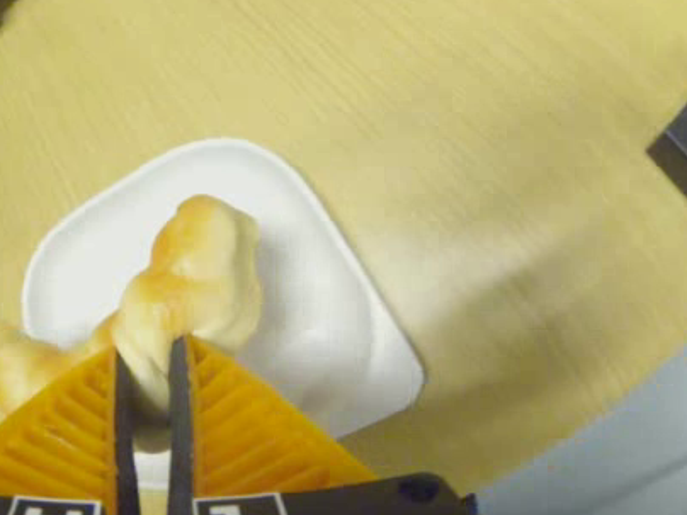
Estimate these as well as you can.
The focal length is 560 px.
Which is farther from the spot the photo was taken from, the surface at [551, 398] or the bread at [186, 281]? The surface at [551, 398].
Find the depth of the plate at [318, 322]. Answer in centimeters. About 18.5 cm.
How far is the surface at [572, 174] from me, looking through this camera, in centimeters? About 18.1 cm.
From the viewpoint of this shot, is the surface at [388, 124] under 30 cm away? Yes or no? Yes.
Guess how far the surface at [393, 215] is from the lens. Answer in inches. About 7.5 in.
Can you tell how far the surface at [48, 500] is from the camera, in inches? About 2.7 in.
